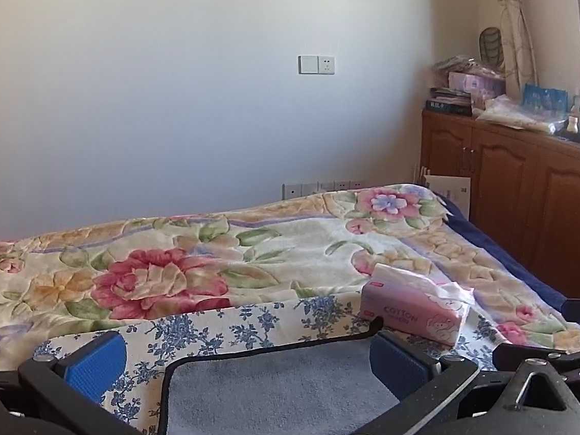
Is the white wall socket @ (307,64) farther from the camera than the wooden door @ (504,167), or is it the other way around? white wall socket
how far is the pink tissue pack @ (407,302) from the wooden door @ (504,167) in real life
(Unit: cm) 118.5
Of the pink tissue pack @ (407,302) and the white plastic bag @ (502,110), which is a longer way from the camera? white plastic bag
